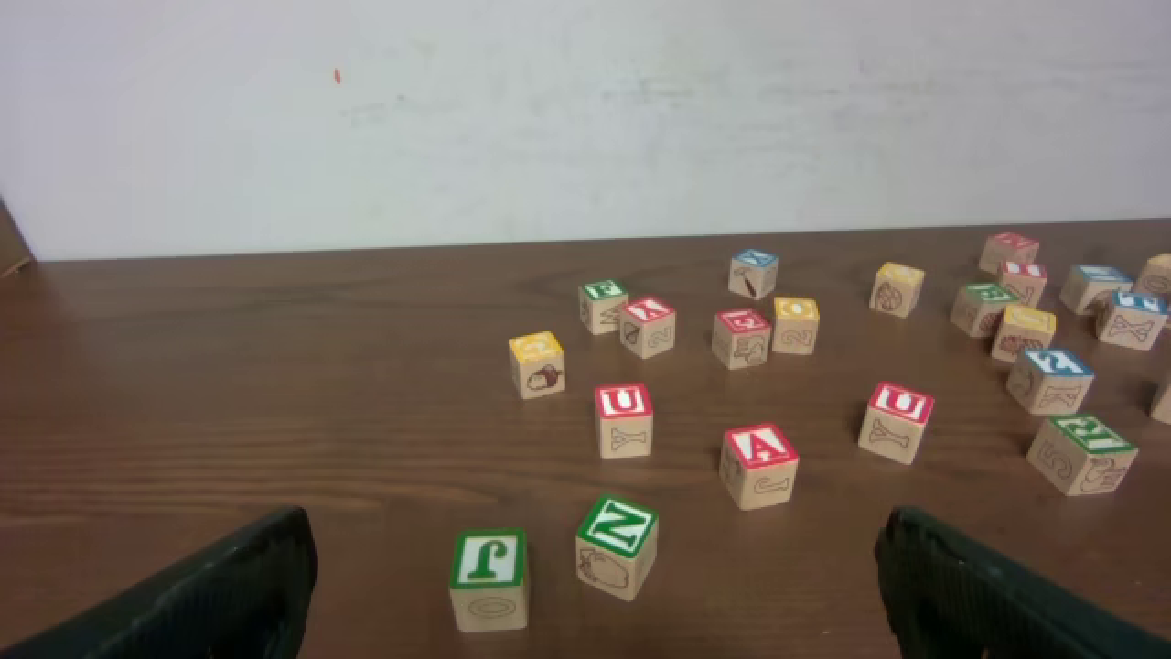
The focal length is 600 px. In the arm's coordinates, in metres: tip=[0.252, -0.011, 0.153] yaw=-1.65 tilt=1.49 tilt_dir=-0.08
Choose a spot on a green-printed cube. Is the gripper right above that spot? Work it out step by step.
Green-printed cube: pixel (1084, 456)
Going straight down, the gripper lands: below the image
Error right in the image ~ 0.250 m
Error up in the image ~ 0.161 m
Image right, in the arm's axes = (cos(yaw), sin(yaw)) = (cos(-1.65), sin(-1.65)) = (-0.079, -0.997)
Image up, in the arm's axes = (-sin(yaw), cos(yaw)) = (0.997, -0.079)
Move = error right * image right + error up * image up = 0.250 * (-0.079, -0.997) + 0.161 * (0.997, -0.079) = (0.141, -0.262) m
Target = tip + move = (0.252, -0.011) + (0.141, -0.262) = (0.393, -0.273) m
Distance to move = sqrt(0.141**2 + (-0.262)**2) = 0.298 m
Lined up (within 0.02 m)? 0.298 >= 0.02, so no
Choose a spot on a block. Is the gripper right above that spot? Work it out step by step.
Block: pixel (615, 546)
Going straight down, the gripper lands: below the image
Error right in the image ~ 0.010 m
Error up in the image ~ 0.108 m
Image right, in the arm's axes = (cos(yaw), sin(yaw)) = (cos(-1.65), sin(-1.65)) = (-0.079, -0.997)
Image up, in the arm's axes = (-sin(yaw), cos(yaw)) = (0.997, -0.079)
Move = error right * image right + error up * image up = 0.010 * (-0.079, -0.997) + 0.108 * (0.997, -0.079) = (0.107, -0.019) m
Target = tip + move = (0.252, -0.011) + (0.107, -0.019) = (0.359, -0.030) m
Distance to move = sqrt(0.107**2 + (-0.019)**2) = 0.109 m
Lined up (within 0.02 m)? 0.109 >= 0.02, so no
